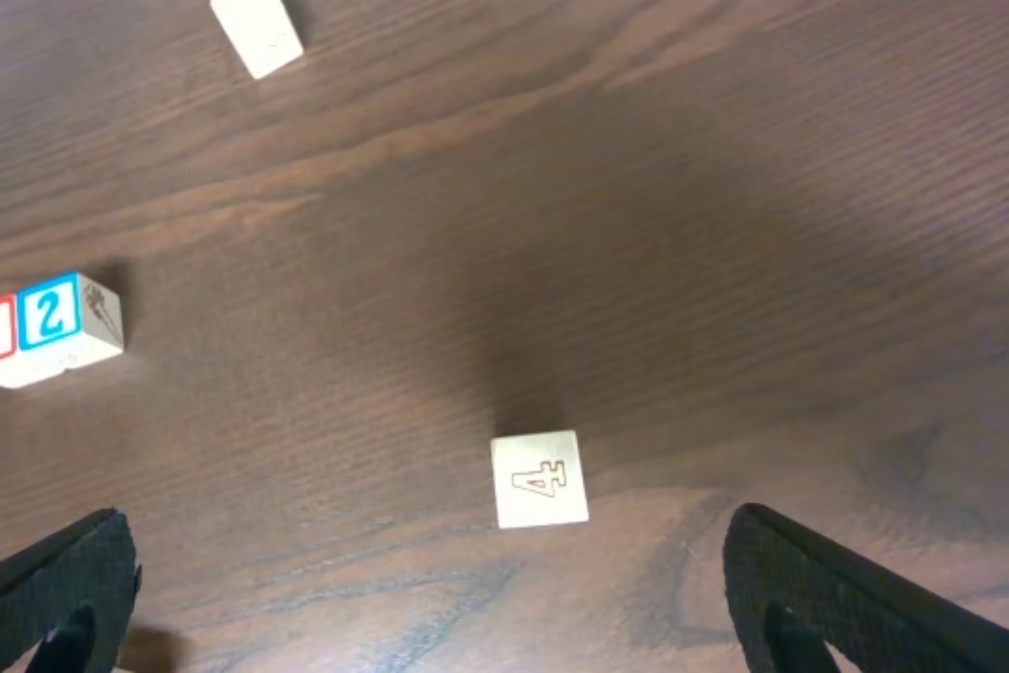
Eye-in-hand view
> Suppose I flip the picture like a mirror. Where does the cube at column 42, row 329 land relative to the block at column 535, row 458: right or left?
right
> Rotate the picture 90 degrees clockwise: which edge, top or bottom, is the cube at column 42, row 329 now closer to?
top
